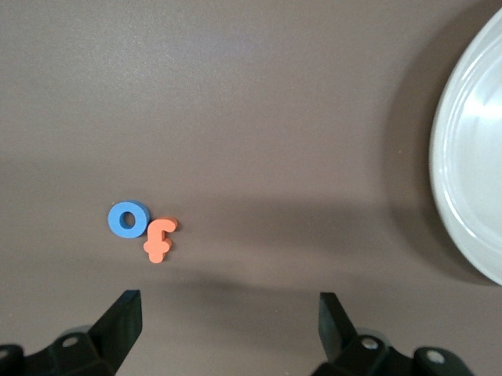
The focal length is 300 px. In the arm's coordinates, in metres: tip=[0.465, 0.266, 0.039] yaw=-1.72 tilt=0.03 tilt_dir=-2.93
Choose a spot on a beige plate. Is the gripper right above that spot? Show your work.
Beige plate: at (471, 149)
Spot straight below the gripper: (235, 266)
Gap right in the image ≈ 0.151 m
Gap up in the image ≈ 0.078 m
Image right, in the arm's axes = (cos(yaw), sin(yaw)) = (cos(-1.72), sin(-1.72)) = (-0.149, -0.989)
Image up, in the arm's axes = (-sin(yaw), cos(yaw)) = (0.989, -0.149)
Move = gap right × image right + gap up × image up = 0.151 × (-0.149, -0.989) + 0.078 × (0.989, -0.149) = (0.055, -0.161) m
Target = tip + move = (0.465, 0.266) + (0.055, -0.161) = (0.520, 0.105) m
Distance to move = √(0.055² + (-0.161)²) = 0.170 m
Lined up (within 0.02 m)? 0.170 ≥ 0.02, so no
